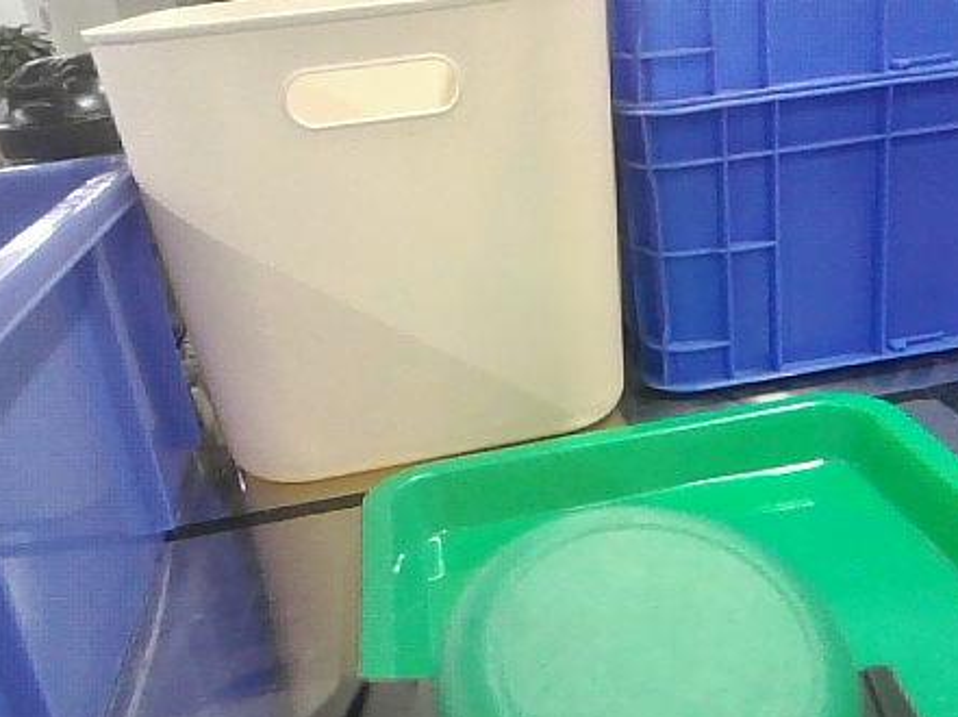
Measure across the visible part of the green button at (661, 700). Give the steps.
Physical span ≈ 3.5 cm
Endpoints: (439, 700), (856, 700)
Apparent span = 856 − 439 = 417 px
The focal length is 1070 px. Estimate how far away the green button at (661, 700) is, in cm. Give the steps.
Distance from the camera = focal length × physical span / apparent span = 1070 × 3.5 / 417 = 9.0 cm
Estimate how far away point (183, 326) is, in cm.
57.2
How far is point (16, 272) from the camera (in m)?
0.36
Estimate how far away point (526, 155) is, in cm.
52.6
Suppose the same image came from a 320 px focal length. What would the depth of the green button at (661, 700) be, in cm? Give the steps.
Distance from the camera = focal length × physical span / apparent span = 320 × 3.5 / 417 = 2.7 cm
